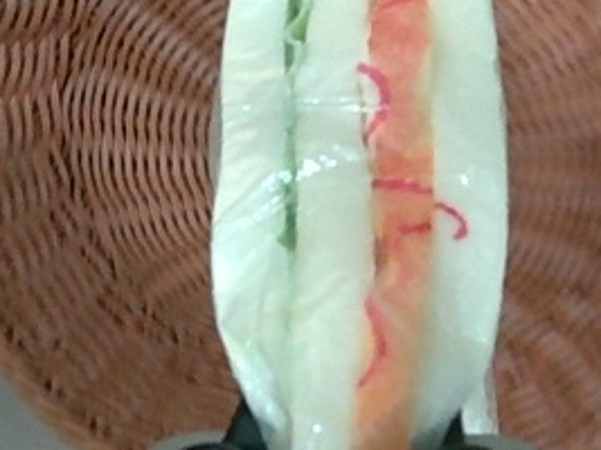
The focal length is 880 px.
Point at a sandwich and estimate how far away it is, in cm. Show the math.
Position in the image: (361, 239)
Edge pixels: (212, 241), (507, 241)
Apparent span = 507 − 212 = 295 px
Real span ≈ 4.6 cm
Distance = focal length × real span ÷ apparent span = 880 × 4.6 ÷ 295 = 13.7 cm
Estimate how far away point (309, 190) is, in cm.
13.5
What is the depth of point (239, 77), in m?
0.145
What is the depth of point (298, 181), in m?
0.136
